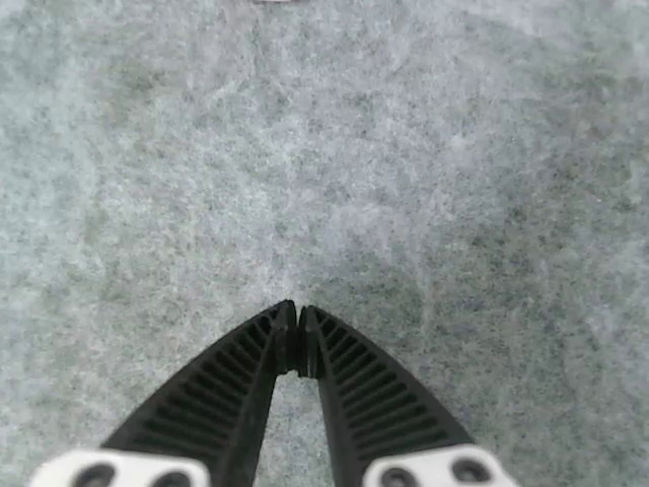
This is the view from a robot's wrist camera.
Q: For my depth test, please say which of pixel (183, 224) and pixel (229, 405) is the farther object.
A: pixel (183, 224)
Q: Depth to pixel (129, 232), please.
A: 146 mm
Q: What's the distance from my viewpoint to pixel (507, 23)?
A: 151 mm
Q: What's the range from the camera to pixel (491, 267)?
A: 142 mm
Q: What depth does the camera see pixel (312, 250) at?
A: 144 mm
